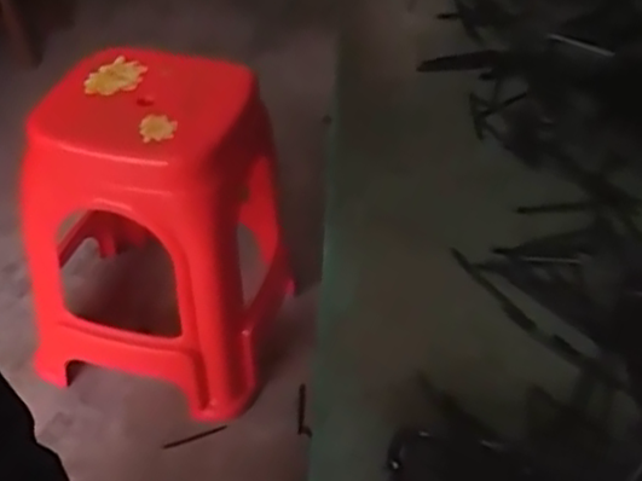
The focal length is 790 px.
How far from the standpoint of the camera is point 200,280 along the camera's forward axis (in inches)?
46.66

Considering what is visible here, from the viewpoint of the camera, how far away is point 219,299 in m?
1.234

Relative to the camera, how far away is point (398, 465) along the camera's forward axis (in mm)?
494

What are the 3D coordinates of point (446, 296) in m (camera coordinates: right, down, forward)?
(0.109, 0.049, 0.687)

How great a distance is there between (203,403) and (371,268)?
0.661 meters

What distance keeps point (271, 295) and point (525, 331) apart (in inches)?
31.57

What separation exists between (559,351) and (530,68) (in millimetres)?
438

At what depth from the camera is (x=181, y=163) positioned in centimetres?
107.9

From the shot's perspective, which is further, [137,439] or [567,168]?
[137,439]

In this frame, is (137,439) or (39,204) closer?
(39,204)

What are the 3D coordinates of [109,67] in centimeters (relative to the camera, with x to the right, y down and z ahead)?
(-34.2, -28.0, 126.3)

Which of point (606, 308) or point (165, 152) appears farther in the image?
point (165, 152)

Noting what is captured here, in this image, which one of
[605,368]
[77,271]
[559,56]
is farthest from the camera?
[77,271]

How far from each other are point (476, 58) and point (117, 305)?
38.90 inches

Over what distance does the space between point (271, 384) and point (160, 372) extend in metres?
0.195

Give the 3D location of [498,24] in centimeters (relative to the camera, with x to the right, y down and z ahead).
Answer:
(24.5, -29.8, 109.9)

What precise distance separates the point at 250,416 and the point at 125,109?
0.531 meters

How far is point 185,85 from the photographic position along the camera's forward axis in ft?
4.062

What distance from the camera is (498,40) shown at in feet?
3.442

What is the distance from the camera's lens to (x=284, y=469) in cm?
123.0

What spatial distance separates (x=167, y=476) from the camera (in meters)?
1.203

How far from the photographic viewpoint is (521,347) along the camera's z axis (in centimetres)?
64.3

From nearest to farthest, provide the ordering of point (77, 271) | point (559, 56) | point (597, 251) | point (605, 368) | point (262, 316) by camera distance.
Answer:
1. point (605, 368)
2. point (597, 251)
3. point (559, 56)
4. point (262, 316)
5. point (77, 271)
